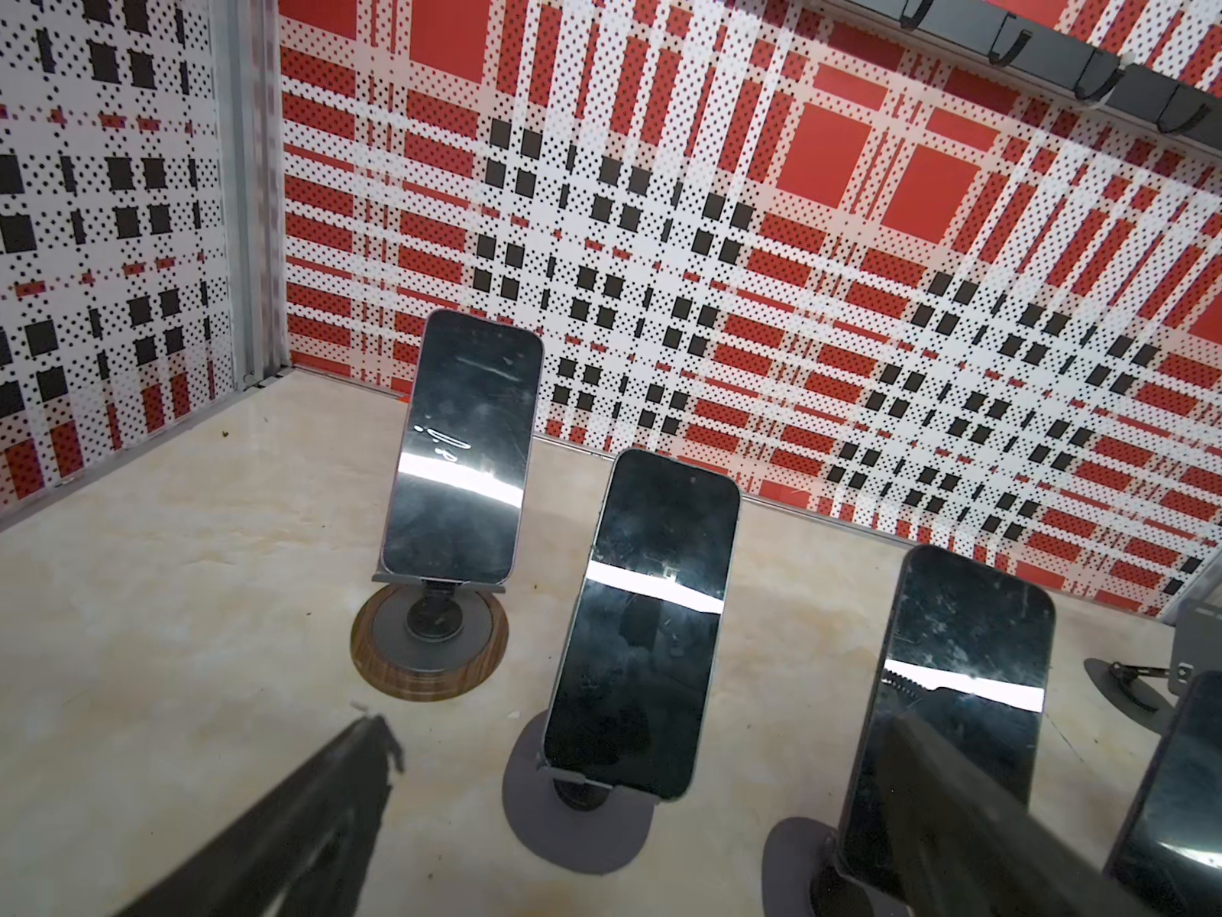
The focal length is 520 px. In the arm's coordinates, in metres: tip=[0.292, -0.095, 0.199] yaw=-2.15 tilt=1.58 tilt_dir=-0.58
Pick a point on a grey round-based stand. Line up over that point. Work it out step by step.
Grey round-based stand: pixel (595, 838)
Spot straight below the gripper: below the image
Gap right in the image ≈ 0.040 m
Gap up in the image ≈ 0.092 m
Image right, in the arm's axes = (cos(yaw), sin(yaw)) = (cos(-2.15), sin(-2.15)) = (-0.547, -0.837)
Image up, in the arm's axes = (-sin(yaw), cos(yaw)) = (0.837, -0.547)
Move = gap right × image right + gap up × image up = 0.040 × (-0.547, -0.837) + 0.092 × (0.837, -0.547) = (0.055, -0.084) m
Goal = tip + move = (0.292, -0.095) + (0.055, -0.084) = (0.347, -0.179) m
Length of the move = √(0.055² + (-0.084)²) = 0.100 m
Lined up before moving (within 0.02 m)? 0.100 ≥ 0.02, so no
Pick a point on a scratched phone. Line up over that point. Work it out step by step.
Scratched phone: pixel (971, 622)
Spot straight below the gripper: below the image
Gap right in the image ≈ 0.187 m
Gap up in the image ≈ 0.126 m
Image right, in the arm's axes = (cos(yaw), sin(yaw)) = (cos(-2.15), sin(-2.15)) = (-0.547, -0.837)
Image up, in the arm's axes = (-sin(yaw), cos(yaw)) = (0.837, -0.547)
Move = gap right × image right + gap up × image up = 0.187 × (-0.547, -0.837) + 0.126 × (0.837, -0.547) = (0.003, -0.225) m
Goal = tip + move = (0.292, -0.095) + (0.003, -0.225) = (0.295, -0.320) m
Length of the move = √(0.003² + (-0.225)²) = 0.225 m
Lined up before moving (within 0.02 m)? 0.225 ≥ 0.02, so no
